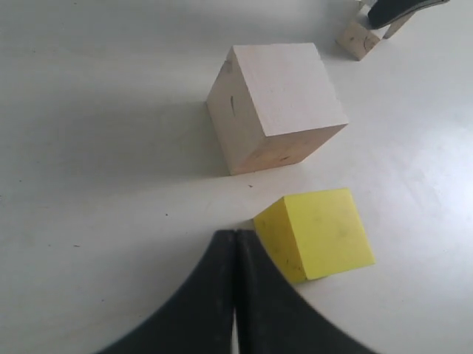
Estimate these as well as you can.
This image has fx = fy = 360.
For a narrow frame that holds only half the photo, left or right, which half should go in so the yellow cube near (311, 232) is excluded?
A. left B. right
Answer: A
Compared with the yellow cube near (311, 232), does the large pale wood cube near (275, 107) have more room between it and the photo's top edge?
A. yes B. no
Answer: B
